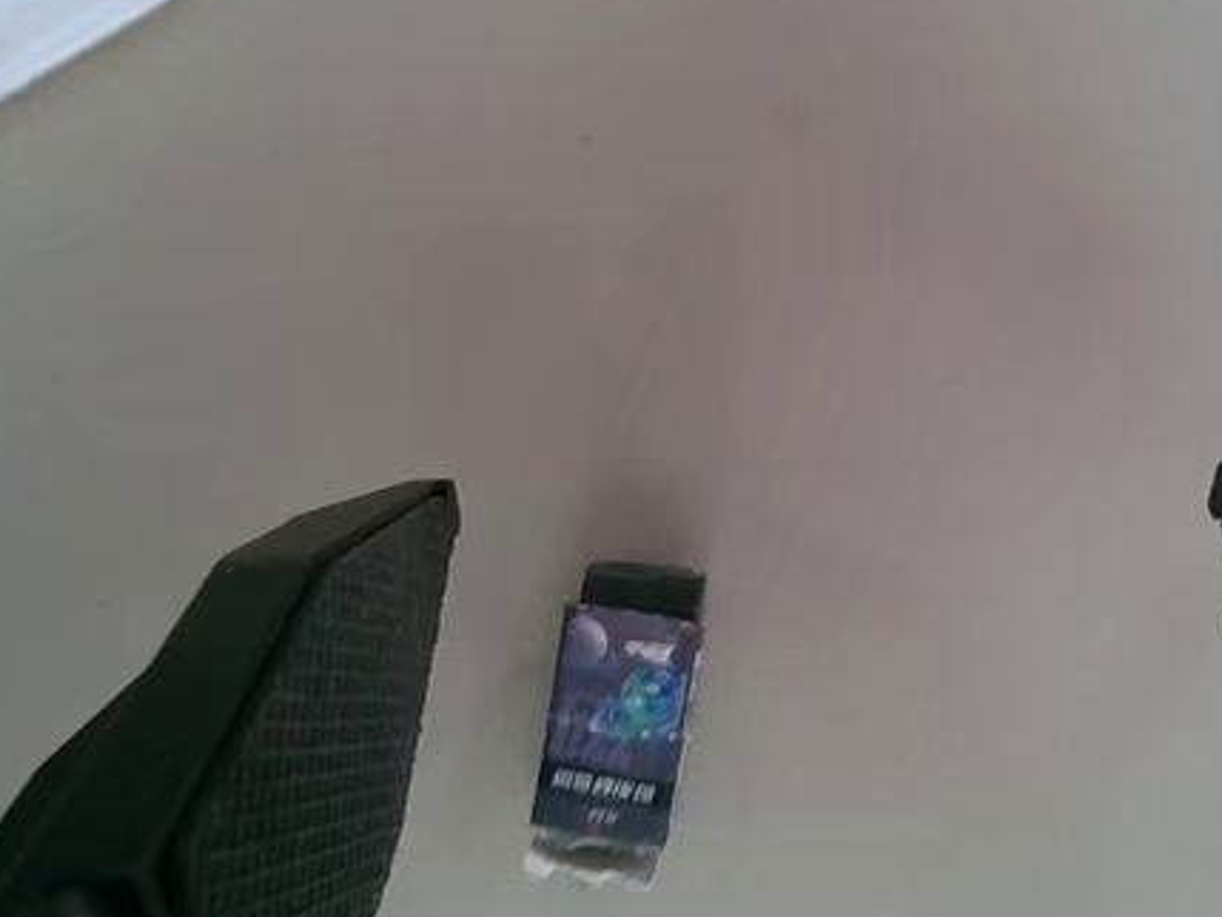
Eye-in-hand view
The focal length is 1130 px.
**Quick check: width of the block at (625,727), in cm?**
I'd put it at 1.8 cm.

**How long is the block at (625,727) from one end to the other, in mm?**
41 mm end to end.

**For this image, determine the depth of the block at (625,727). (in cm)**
About 14.1 cm from the camera.

